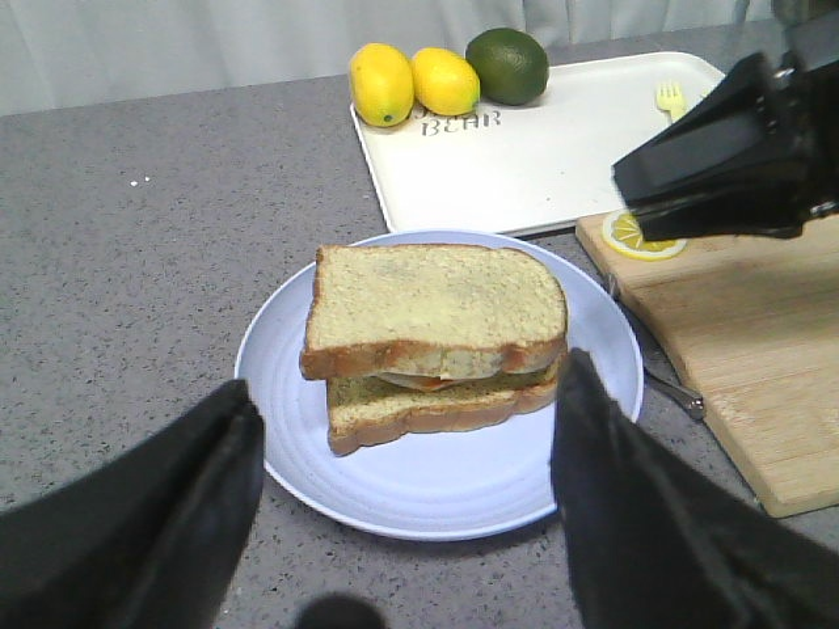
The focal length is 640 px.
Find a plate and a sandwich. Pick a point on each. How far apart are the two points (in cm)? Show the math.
Plate: pixel (479, 484), depth ≈ 33.3 cm
Sandwich: pixel (433, 337), depth ≈ 33.1 cm
Offset across the image ≈ 7.9 cm
Depth offset = 33.3 - 33.1 = 0.2 cm
Distance = sqrt(offset across the image^2 + depth offset^2) = sqrt(7.9^2 + 0.2^2) = 7.9 cm
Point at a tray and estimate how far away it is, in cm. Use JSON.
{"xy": [517, 171], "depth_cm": 56.1}
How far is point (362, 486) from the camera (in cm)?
33.1
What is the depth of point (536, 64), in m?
0.62
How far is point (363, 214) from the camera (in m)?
0.52
